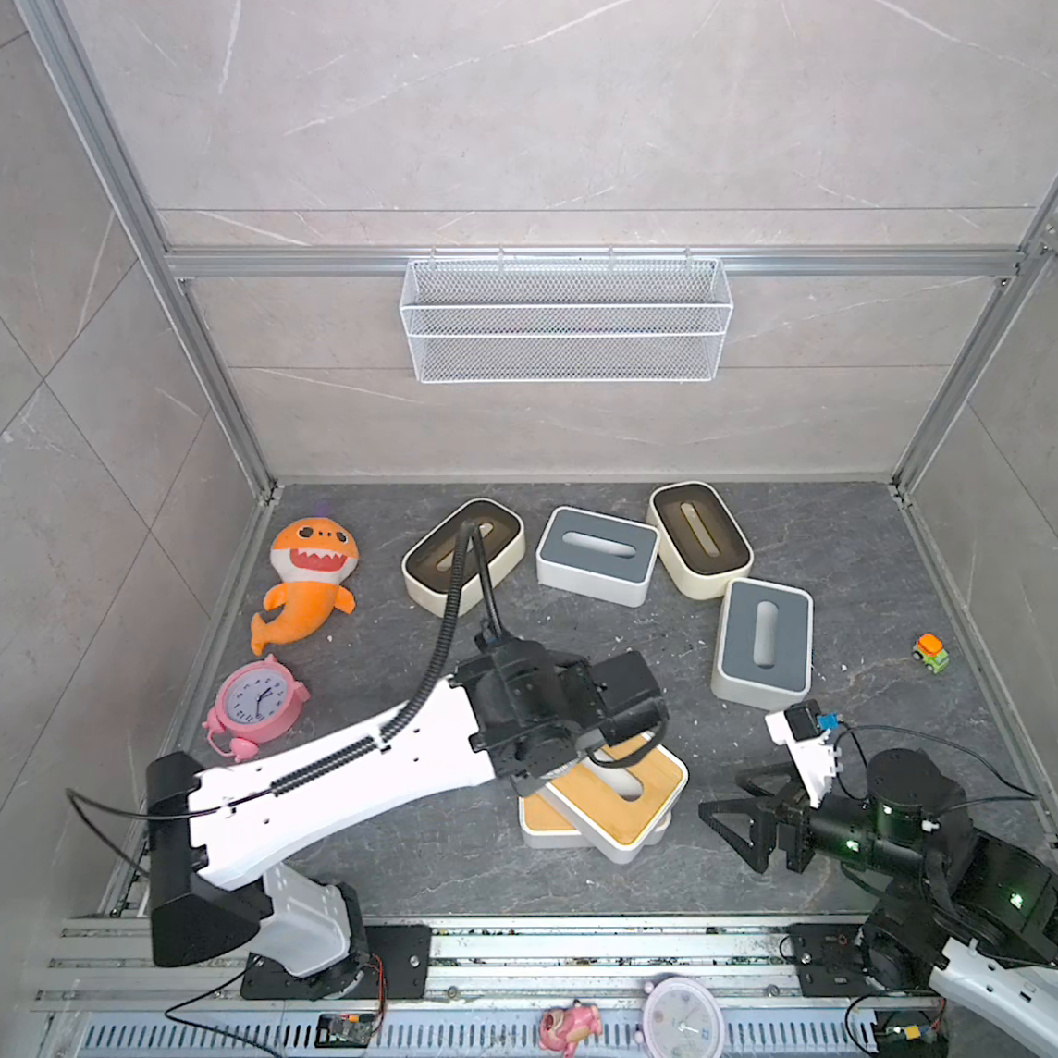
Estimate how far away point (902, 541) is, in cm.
115.5
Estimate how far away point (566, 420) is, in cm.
117.0
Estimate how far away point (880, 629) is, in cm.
103.5
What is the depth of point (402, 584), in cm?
104.2
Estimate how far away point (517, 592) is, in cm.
107.8
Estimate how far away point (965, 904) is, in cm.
53.3
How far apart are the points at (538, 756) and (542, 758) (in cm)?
0.3
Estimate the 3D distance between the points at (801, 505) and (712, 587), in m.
0.299
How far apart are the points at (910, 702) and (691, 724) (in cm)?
31.9
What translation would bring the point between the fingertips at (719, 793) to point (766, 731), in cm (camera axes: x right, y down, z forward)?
3.3, -7.9, -5.1
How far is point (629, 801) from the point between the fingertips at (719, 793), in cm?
10.5
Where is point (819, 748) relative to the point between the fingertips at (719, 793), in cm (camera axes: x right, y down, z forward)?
7.9, -6.8, -6.7
